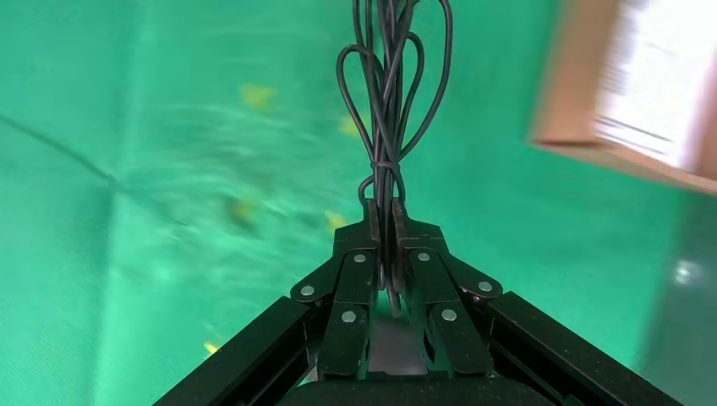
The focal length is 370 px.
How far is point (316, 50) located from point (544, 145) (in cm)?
17.1

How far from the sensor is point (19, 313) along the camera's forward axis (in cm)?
16.5

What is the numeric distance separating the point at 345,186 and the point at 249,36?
90 mm

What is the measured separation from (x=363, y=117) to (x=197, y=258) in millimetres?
116

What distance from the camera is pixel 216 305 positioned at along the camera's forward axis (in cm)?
19.7

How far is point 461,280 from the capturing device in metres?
0.10

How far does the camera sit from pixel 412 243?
0.12 m

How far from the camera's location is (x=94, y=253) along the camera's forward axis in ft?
0.56

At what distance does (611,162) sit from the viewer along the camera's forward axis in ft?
0.93

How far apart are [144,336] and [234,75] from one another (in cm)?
13.9

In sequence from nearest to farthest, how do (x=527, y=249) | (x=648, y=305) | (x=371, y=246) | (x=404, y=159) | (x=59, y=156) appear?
1. (x=371, y=246)
2. (x=59, y=156)
3. (x=404, y=159)
4. (x=527, y=249)
5. (x=648, y=305)

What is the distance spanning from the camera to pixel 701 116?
1.016ft

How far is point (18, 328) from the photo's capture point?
166 mm

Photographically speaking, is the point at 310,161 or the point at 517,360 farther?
the point at 310,161

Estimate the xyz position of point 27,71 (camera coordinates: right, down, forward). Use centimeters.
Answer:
(-13.6, -5.5, 14.9)

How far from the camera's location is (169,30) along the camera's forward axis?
16.4cm

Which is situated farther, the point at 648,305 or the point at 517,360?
the point at 648,305

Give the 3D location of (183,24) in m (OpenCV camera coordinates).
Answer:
(-0.080, -0.083, 0.166)

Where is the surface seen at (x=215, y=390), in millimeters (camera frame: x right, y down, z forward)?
(-28, 35, 71)

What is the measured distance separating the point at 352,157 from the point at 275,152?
43 mm

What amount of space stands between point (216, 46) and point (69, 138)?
75 millimetres

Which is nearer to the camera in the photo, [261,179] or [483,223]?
[261,179]

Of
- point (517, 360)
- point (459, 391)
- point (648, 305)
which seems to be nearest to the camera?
point (459, 391)
